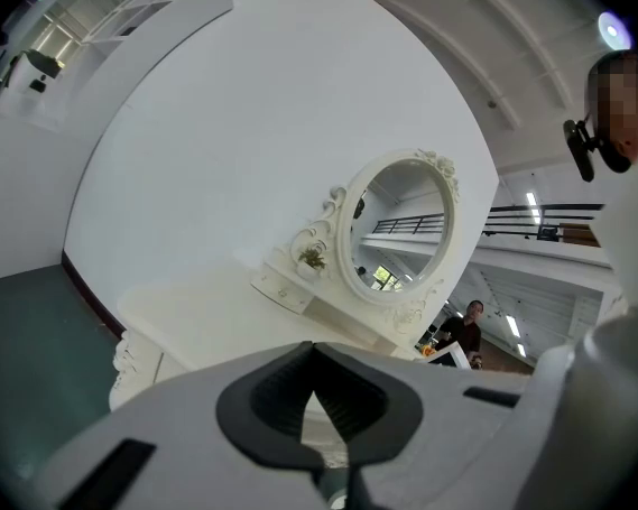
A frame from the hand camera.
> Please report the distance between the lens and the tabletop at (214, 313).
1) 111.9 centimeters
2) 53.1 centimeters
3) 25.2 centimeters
3
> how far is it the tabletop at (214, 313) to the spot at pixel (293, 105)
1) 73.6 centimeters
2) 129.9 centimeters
1
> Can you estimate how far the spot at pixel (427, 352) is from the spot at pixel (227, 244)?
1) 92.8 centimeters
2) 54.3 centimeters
1
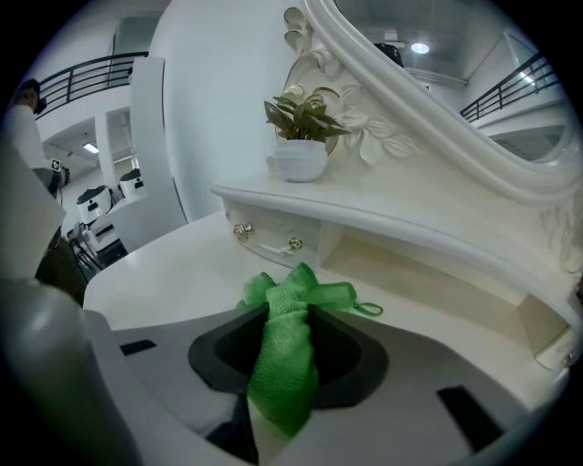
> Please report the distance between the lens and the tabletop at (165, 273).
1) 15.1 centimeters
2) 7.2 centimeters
1
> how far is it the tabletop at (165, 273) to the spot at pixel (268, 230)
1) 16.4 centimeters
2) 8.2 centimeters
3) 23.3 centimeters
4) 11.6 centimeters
1
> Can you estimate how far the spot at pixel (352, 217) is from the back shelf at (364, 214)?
0.9 centimeters
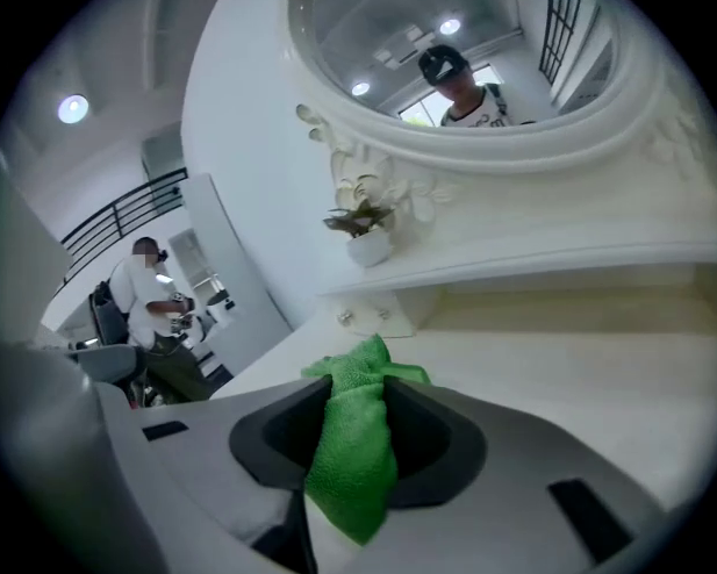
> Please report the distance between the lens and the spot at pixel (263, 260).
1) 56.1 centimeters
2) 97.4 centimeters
2
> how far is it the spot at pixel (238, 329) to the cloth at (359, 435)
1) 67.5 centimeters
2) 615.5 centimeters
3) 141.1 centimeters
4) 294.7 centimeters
3
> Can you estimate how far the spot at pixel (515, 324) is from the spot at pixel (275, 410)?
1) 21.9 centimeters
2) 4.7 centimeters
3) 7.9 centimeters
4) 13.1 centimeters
1
